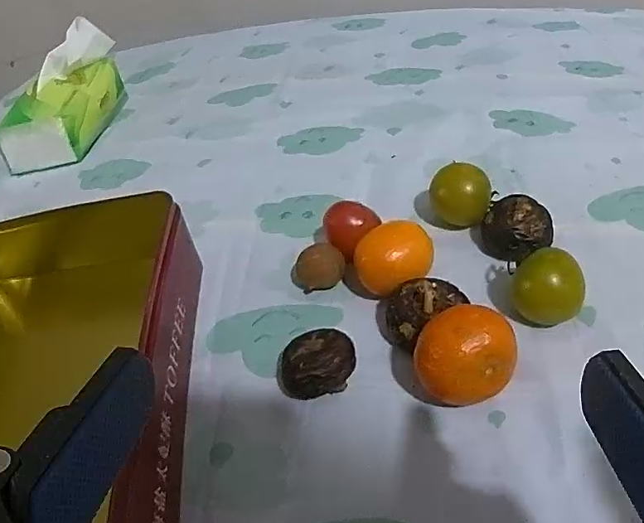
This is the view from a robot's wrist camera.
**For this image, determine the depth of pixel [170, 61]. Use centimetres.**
59.6 centimetres

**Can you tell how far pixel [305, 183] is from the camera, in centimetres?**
34.7 centimetres

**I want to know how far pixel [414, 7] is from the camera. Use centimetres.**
78.0 centimetres

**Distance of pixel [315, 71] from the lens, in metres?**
0.492 metres

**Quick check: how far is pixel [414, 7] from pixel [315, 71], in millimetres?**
406 millimetres

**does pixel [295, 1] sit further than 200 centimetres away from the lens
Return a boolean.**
false

